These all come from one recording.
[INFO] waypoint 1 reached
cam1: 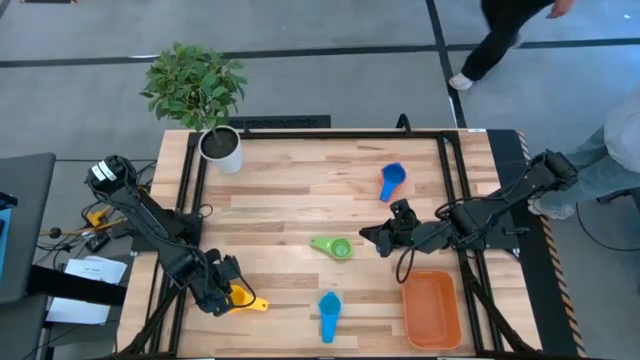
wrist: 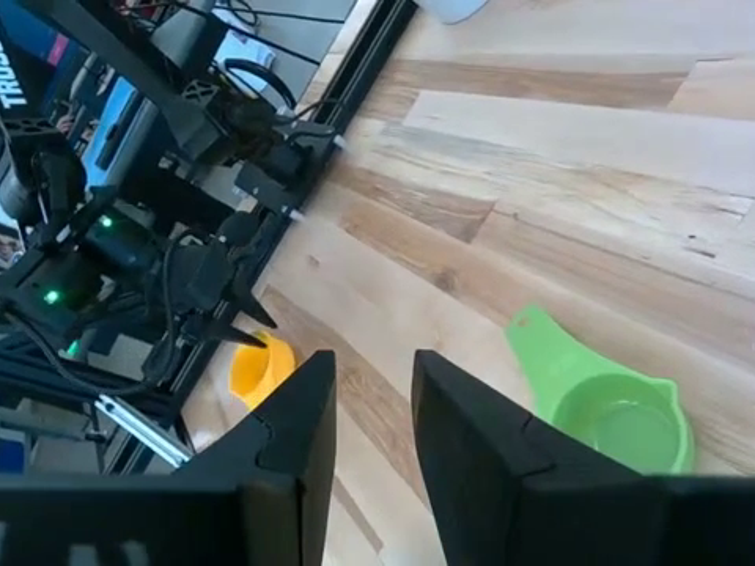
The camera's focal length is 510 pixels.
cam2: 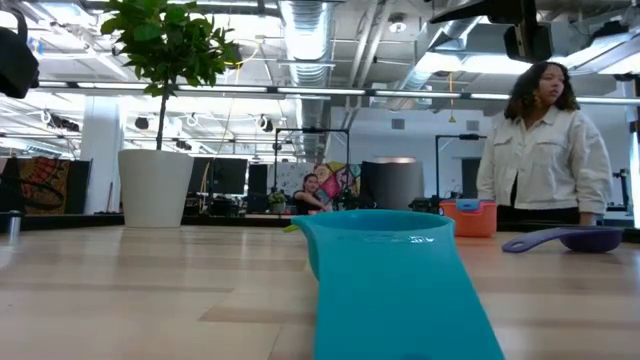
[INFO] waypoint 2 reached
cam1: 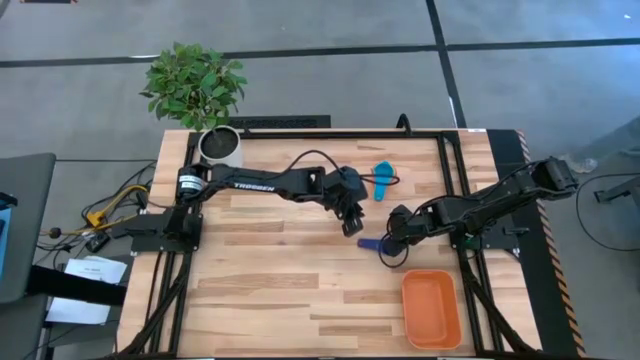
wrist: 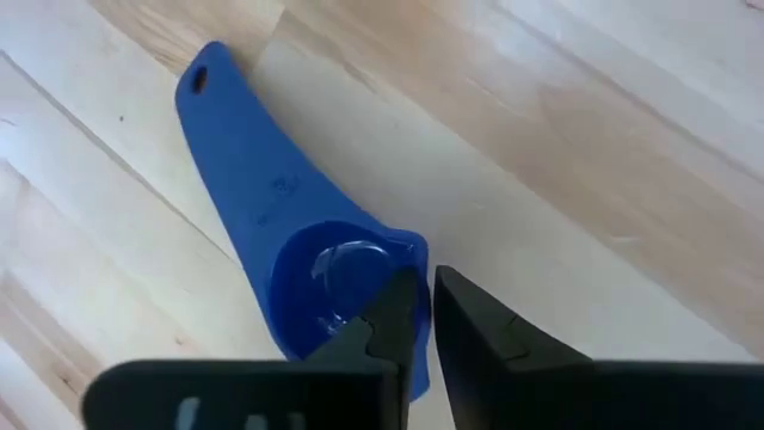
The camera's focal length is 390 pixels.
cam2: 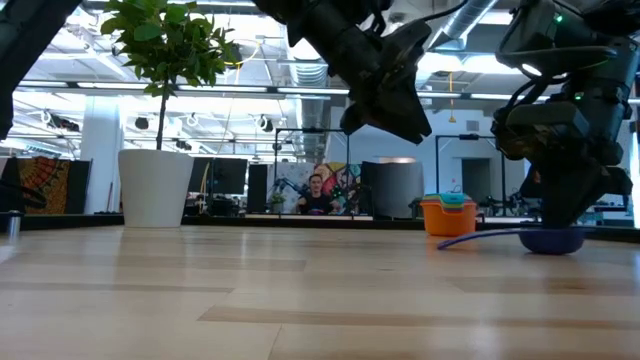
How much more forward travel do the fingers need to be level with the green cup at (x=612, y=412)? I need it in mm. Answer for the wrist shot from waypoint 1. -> The gripper's remaining advance to be level with the green cup at (x=612, y=412) is 140 millimetres.
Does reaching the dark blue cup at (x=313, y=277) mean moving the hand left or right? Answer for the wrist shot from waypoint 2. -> With respect to the fingers, the dark blue cup at (x=313, y=277) is located on the left.
